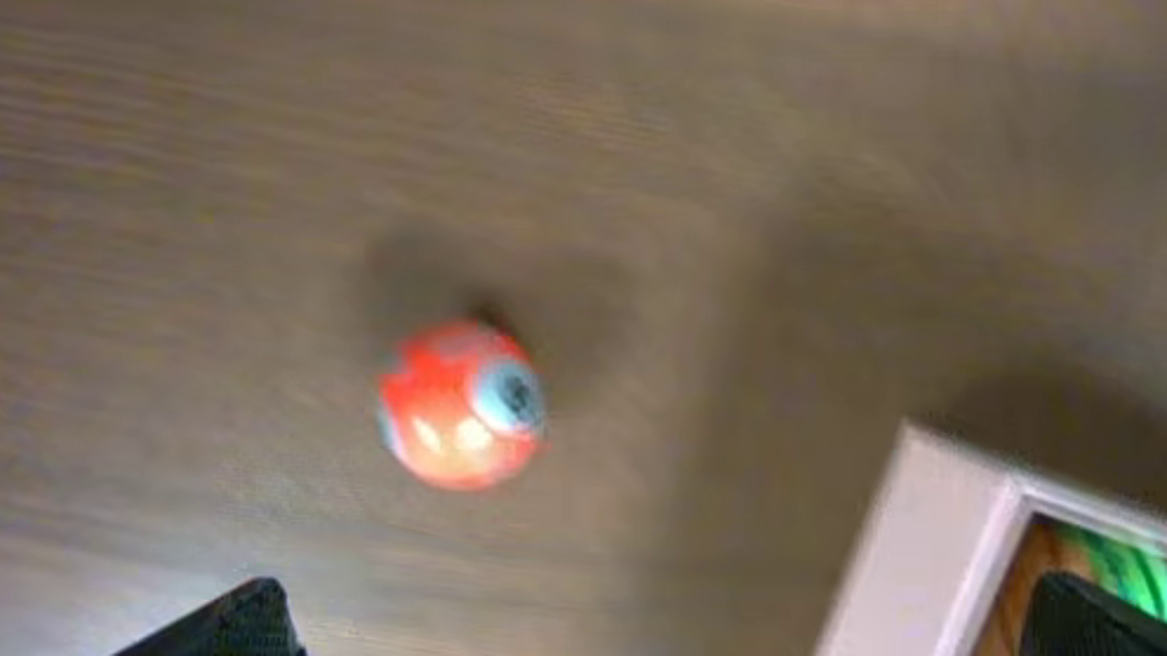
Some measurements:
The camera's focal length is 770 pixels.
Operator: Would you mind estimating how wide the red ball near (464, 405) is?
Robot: About 5.5 cm across.
